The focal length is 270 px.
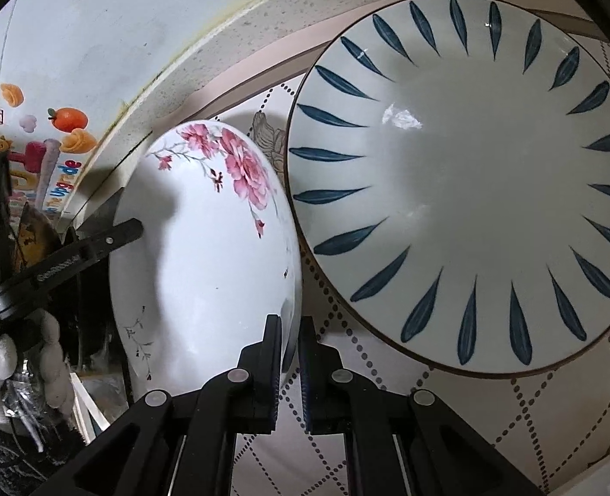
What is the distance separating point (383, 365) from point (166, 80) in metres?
0.288

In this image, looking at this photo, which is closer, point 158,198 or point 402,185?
point 402,185

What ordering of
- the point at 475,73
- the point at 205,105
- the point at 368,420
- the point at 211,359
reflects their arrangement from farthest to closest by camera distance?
the point at 205,105 > the point at 211,359 > the point at 475,73 > the point at 368,420

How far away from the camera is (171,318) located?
19.3 centimetres

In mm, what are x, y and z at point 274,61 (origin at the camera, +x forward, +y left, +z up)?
(174, 21, 148)

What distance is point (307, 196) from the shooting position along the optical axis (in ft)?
0.408

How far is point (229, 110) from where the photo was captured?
201mm

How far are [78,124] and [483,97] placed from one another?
15.43 inches

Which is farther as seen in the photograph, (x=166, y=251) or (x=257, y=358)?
(x=166, y=251)

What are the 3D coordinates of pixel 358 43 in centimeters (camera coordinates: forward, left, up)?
(11.4, -3.2, 11.3)

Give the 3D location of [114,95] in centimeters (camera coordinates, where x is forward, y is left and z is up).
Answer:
(18.9, 19.1, 15.9)

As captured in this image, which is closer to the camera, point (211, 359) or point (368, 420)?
point (368, 420)

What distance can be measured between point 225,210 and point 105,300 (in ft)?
0.843

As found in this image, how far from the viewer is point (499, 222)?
11.0cm

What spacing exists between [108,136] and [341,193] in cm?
32.3

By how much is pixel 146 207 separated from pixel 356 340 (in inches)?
7.65

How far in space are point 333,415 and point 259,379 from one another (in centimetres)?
2.5

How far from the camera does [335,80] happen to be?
12.3cm

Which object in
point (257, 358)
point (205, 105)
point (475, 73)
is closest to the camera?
point (257, 358)

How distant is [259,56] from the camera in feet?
0.562

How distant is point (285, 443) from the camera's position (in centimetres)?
16.5

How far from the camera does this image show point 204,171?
17.2 centimetres

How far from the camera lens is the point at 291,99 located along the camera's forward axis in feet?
0.566
